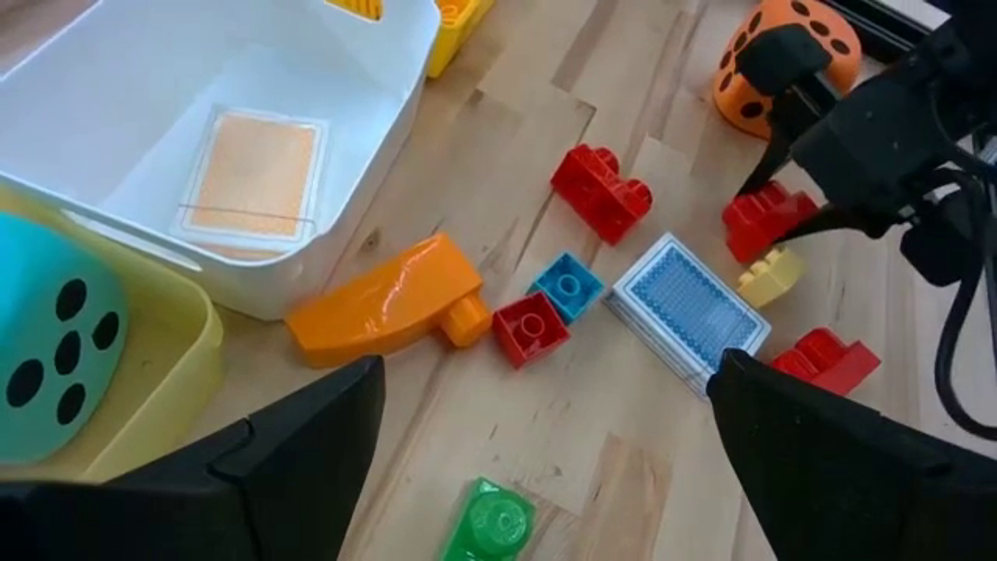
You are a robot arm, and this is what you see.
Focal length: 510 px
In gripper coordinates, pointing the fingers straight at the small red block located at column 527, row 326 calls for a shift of 0.003 metres to the right and 0.064 metres down.
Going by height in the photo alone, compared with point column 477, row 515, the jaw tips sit higher.
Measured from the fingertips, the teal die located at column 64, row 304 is 0.196 metres away.
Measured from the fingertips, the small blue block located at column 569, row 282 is 0.193 metres away.
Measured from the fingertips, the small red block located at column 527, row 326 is 0.177 metres away.
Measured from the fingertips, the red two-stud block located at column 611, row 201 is 0.234 metres away.
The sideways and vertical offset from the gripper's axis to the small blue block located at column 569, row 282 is 0.028 metres to the right and 0.045 metres down.
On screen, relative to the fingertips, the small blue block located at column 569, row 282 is higher.
